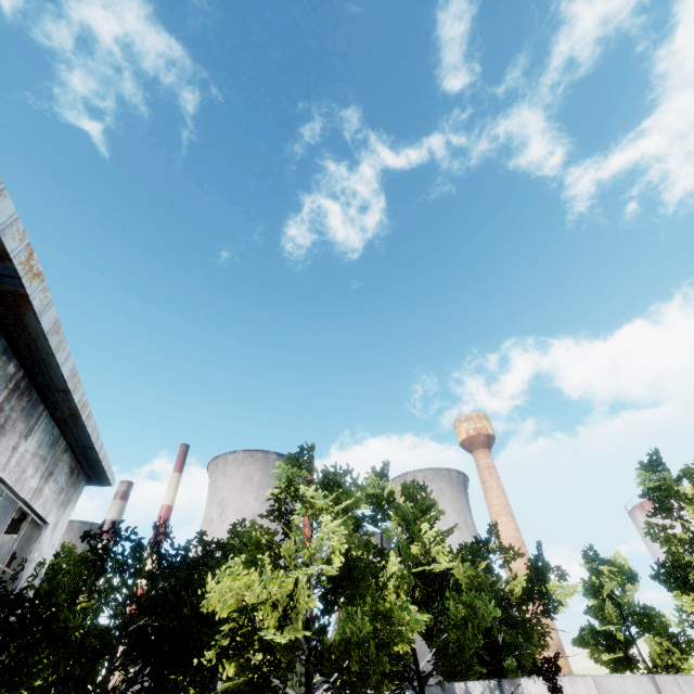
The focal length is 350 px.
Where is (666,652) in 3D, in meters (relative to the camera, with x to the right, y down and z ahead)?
(14.43, 13.79, 15.68)

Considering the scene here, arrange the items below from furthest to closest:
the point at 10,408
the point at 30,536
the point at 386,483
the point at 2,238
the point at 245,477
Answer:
1. the point at 245,477
2. the point at 386,483
3. the point at 30,536
4. the point at 10,408
5. the point at 2,238

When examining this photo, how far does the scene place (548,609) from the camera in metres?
16.7

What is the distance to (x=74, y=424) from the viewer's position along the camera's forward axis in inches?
401

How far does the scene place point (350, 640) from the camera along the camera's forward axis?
8906 mm

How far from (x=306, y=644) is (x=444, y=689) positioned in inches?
422

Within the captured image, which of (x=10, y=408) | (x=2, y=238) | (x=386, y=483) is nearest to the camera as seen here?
(x=2, y=238)

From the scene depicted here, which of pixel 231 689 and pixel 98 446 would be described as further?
pixel 98 446

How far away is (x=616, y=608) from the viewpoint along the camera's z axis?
60.7ft

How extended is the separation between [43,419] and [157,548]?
15.3 ft

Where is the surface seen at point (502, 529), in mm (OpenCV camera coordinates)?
(26514, 31133, 59125)

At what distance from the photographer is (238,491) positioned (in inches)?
3066

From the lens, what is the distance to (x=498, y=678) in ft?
56.6

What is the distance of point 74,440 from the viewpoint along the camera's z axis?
35.5ft

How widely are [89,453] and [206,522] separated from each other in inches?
3021

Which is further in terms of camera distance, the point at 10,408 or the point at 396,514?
the point at 396,514

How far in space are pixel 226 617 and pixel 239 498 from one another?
76.4 m

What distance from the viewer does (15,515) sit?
11.3 m

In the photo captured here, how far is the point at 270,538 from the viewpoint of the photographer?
1170 centimetres

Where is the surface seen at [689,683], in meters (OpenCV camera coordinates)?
(11.57, 11.39, 11.73)

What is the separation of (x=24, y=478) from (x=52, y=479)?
60.1 inches

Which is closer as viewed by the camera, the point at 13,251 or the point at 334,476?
the point at 13,251

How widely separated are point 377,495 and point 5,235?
15362 millimetres
